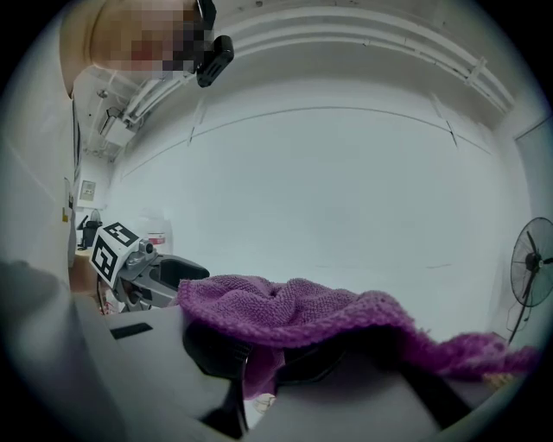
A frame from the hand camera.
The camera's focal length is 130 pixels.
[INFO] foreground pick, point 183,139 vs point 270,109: point 270,109
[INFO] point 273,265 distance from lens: 76.2 cm
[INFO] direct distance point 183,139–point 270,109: 100.9 cm
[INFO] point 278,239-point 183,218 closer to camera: point 278,239
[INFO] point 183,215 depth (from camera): 100.6 cm
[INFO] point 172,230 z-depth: 103.9 cm
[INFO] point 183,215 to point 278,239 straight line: 87.8 cm
